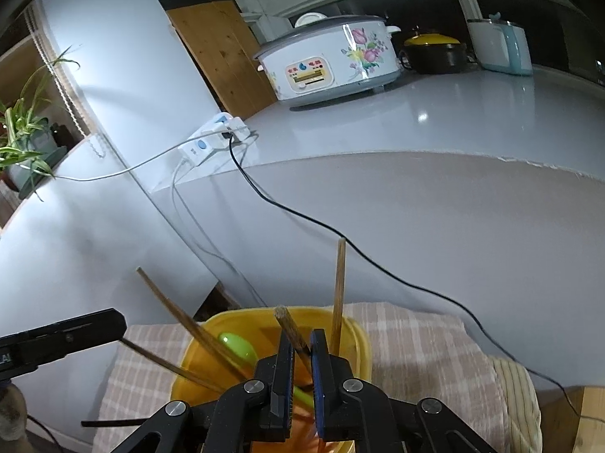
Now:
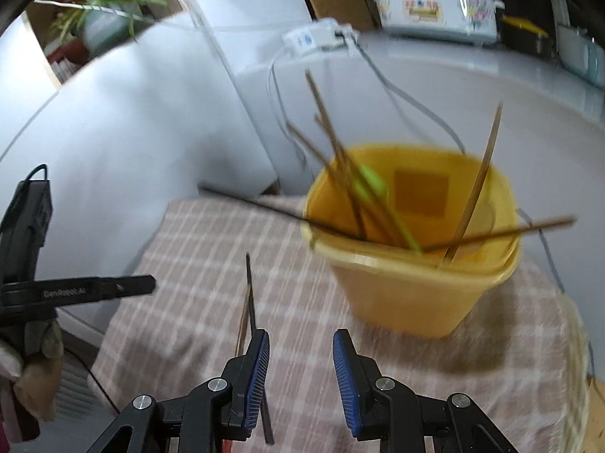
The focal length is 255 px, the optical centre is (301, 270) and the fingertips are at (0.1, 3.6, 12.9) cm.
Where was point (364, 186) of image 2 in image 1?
[230, 352]
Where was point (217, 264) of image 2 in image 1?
[163, 395]
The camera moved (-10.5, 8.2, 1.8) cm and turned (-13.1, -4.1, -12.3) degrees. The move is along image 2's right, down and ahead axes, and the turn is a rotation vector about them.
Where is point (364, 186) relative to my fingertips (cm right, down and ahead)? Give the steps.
In image 1: (230, 352)
Lens distortion: too large to triangulate
Estimated depth: about 19.5 cm
Right of the camera: about 5.2 cm
Down from the camera: about -6.9 cm
From the fingertips = (right, down, depth) - fingertips = (5.2, -6.9, 19.5) - (0.1, 3.6, 12.9) = (5.1, -10.5, 6.6) cm
If I closed now, would that point be between the fingertips? no
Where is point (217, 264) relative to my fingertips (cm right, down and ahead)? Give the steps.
In image 1: (163, 395)
Lens distortion: too large to triangulate
Estimated depth: about 36.3 cm
Right of the camera: about -12.4 cm
Down from the camera: about -1.0 cm
From the fingertips = (right, down, depth) - fingertips = (-12.4, -1.0, 36.3) - (0.1, 3.6, 12.9) = (-12.5, -4.6, 23.4) cm
If I closed now, would that point be between the fingertips? no
